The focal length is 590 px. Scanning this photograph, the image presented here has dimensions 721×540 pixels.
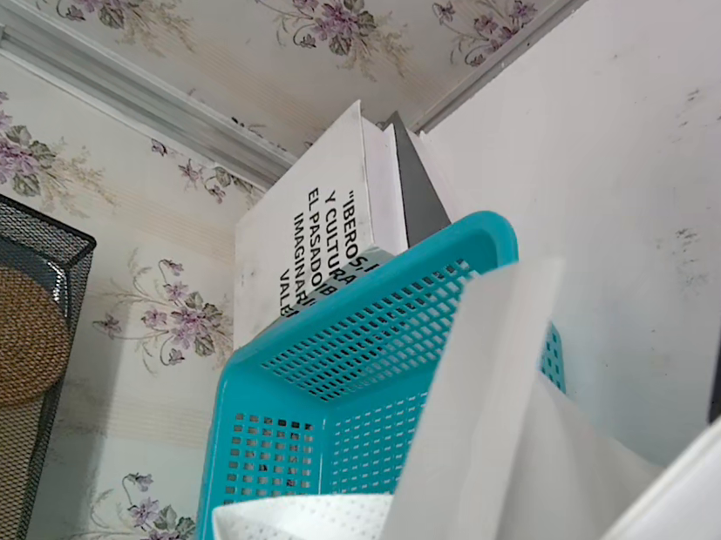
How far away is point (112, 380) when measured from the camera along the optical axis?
59.0 centimetres

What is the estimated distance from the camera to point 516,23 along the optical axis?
641 millimetres

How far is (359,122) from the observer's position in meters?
0.561

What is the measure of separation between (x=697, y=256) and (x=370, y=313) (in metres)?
0.231

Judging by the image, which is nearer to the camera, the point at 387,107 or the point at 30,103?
the point at 30,103

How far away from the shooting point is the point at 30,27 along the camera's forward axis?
0.656 m

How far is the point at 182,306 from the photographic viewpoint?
26.27 inches

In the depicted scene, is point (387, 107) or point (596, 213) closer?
point (596, 213)

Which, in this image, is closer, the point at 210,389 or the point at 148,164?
the point at 210,389

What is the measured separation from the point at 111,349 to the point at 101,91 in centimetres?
26.9

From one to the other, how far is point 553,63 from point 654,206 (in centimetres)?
18.3

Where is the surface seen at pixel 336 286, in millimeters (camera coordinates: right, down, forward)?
(-19, 16, 533)

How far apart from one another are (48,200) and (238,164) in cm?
22.2

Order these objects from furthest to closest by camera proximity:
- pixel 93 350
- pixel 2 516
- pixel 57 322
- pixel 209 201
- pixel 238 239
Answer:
pixel 209 201
pixel 238 239
pixel 93 350
pixel 57 322
pixel 2 516

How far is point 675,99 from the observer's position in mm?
396

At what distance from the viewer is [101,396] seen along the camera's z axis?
1.897 feet

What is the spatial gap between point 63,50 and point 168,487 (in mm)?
426

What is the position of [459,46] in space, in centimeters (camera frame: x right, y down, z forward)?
(11.4, -22.7, 66.8)

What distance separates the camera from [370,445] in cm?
52.5

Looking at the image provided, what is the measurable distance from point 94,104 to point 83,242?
232mm

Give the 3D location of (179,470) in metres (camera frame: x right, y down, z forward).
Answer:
(-0.173, 0.186, 0.587)

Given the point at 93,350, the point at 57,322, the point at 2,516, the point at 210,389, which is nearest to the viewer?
the point at 2,516

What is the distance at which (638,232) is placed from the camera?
0.382m
